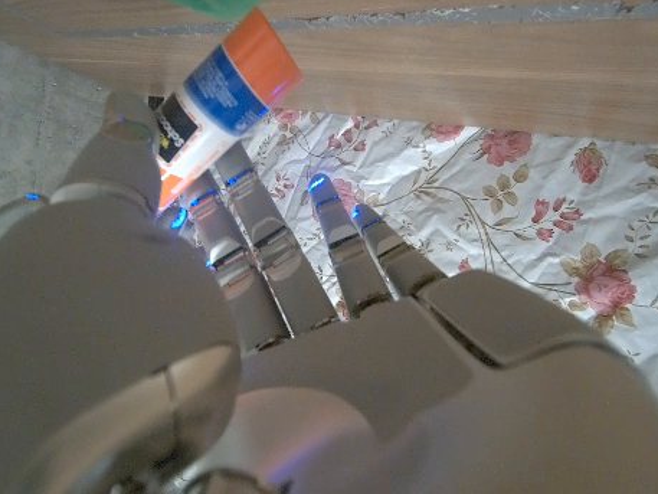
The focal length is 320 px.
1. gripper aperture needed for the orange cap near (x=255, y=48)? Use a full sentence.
A grasp on the orange cap near (x=255, y=48) requires a jaw opening of about 16 millimeters.
